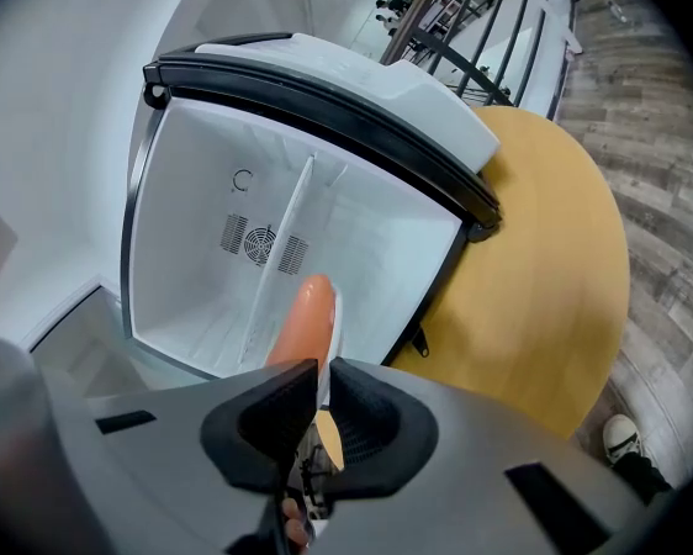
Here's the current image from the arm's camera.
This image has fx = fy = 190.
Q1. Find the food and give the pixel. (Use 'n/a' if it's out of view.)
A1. (x=303, y=317)

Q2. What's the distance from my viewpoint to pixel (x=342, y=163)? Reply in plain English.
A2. Close to 7.8 inches.

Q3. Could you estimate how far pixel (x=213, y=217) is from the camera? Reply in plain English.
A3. Close to 13.5 inches.

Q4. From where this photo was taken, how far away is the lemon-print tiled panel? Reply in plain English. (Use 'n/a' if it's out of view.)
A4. n/a

